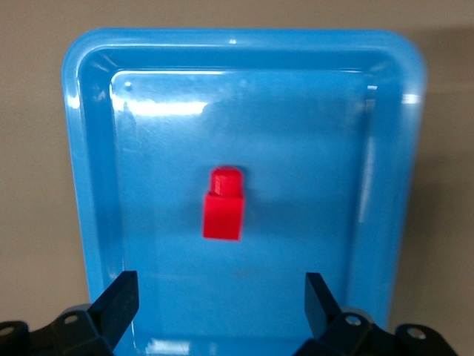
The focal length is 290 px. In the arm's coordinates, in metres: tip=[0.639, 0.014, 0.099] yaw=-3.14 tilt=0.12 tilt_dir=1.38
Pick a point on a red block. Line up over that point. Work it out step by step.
Red block: at (224, 200)
Going straight down, the gripper lands at: (228, 238)
Offset right in the image ≈ -0.003 m
Offset up in the image ≈ 0.033 m
Image right, in the arm's axes = (cos(yaw), sin(yaw)) = (cos(-3.14), sin(-3.14)) = (-1.000, -0.002)
Image up, in the arm's axes = (-sin(yaw), cos(yaw)) = (0.002, -1.000)
Move = offset right × image right + offset up × image up = -0.003 × (-1.000, -0.002) + 0.033 × (0.002, -1.000) = (0.003, -0.033) m
Target = tip + move = (0.639, 0.014) + (0.003, -0.033) = (0.642, -0.019) m
Distance to move = √(0.003² + (-0.033)²) = 0.033 m
Lined up to begin with (within 0.02 m)? 0.033 ≥ 0.02, so no
